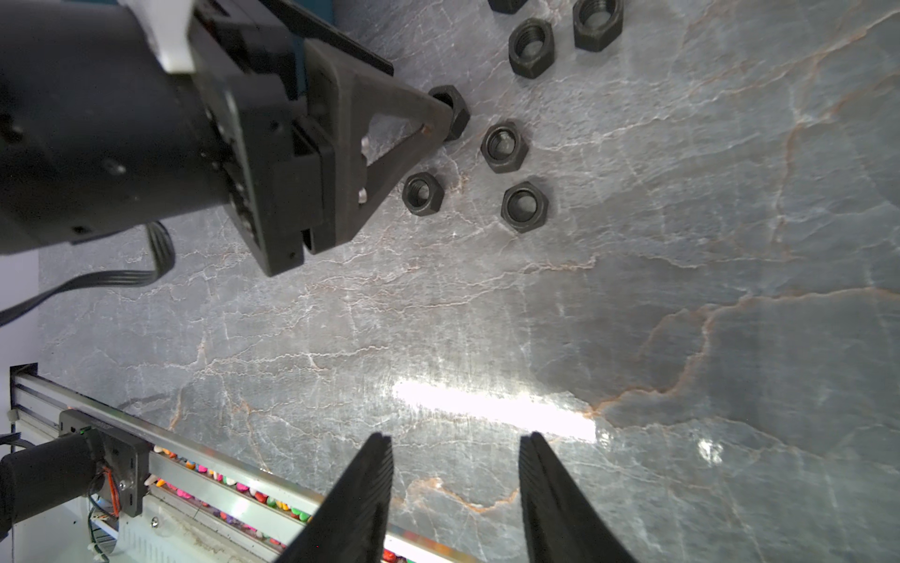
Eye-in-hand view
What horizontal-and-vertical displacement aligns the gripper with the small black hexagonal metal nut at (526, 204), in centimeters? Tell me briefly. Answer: Needs 3.7cm right and 4.7cm up to point at the small black hexagonal metal nut at (526, 204).
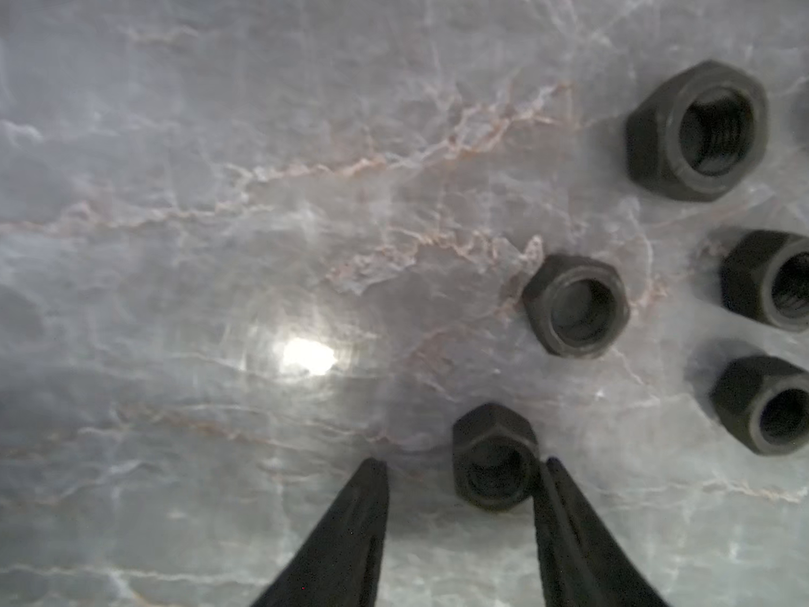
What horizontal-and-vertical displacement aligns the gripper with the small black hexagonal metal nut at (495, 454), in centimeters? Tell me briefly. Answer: Needs 1.0cm right and 0.8cm up to point at the small black hexagonal metal nut at (495, 454).
